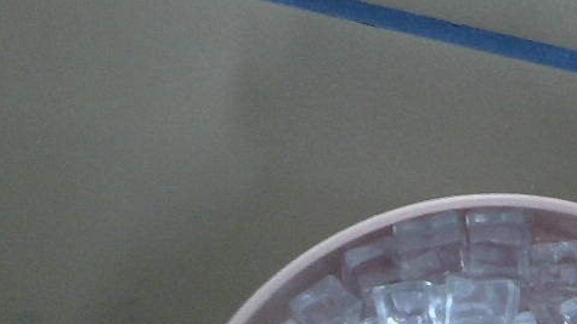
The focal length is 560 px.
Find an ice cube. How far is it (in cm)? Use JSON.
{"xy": [481, 306], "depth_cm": 20.1}
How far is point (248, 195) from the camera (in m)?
0.26
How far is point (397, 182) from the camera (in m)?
0.26
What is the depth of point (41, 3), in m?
0.26
